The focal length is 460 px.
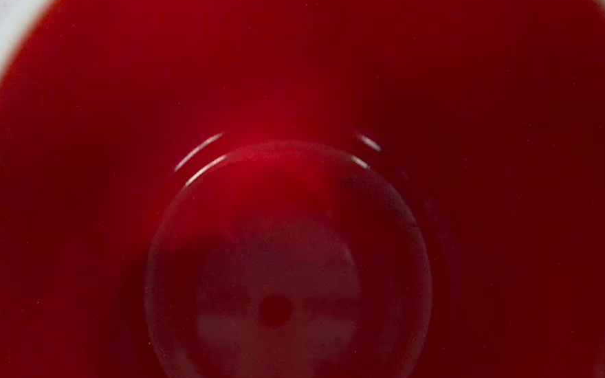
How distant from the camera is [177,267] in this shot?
11.4cm

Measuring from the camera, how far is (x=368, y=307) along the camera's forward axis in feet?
0.38

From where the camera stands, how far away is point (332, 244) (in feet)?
0.39

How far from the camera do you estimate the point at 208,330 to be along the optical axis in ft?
0.37

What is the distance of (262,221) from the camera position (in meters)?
0.12

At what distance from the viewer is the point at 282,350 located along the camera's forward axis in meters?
0.11

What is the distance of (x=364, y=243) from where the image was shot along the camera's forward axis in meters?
0.12
